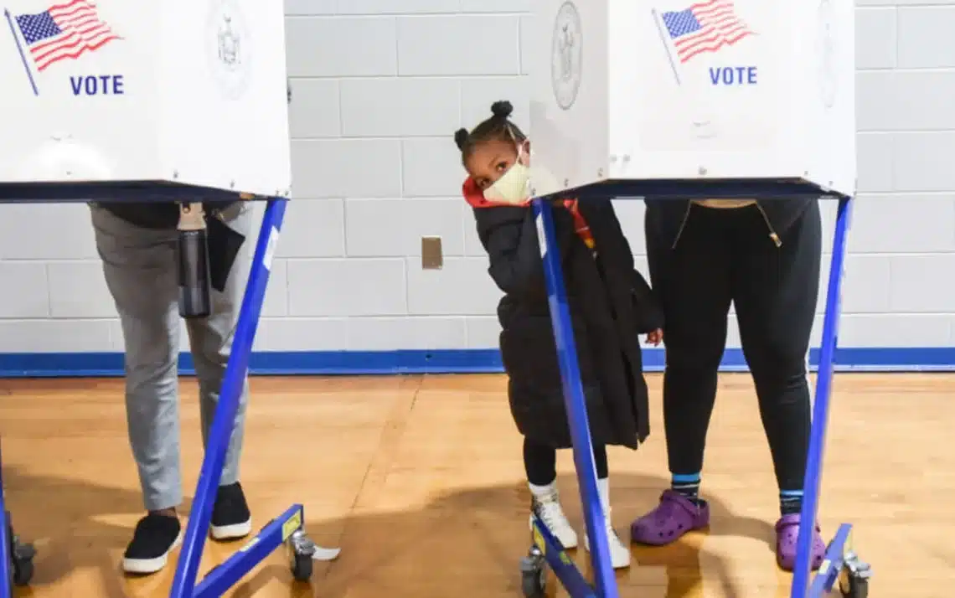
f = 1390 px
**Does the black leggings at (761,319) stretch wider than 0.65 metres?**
Nope

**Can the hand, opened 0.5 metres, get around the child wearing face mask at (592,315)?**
Yep

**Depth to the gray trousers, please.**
3.54 metres

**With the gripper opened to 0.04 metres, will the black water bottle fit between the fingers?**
Nope

